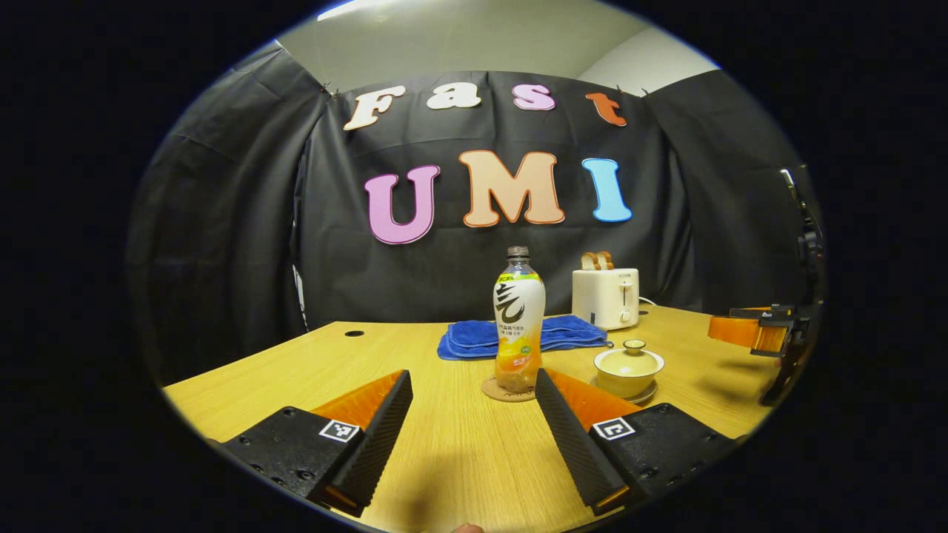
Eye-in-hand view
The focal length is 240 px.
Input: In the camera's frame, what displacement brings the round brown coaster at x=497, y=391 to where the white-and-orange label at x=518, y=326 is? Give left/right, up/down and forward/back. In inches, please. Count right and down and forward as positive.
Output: 1, -4, -1
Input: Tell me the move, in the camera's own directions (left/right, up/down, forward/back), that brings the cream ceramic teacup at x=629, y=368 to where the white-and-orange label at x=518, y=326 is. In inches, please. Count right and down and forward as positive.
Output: -5, -2, 2
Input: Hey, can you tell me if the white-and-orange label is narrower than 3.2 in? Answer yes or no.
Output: Yes.
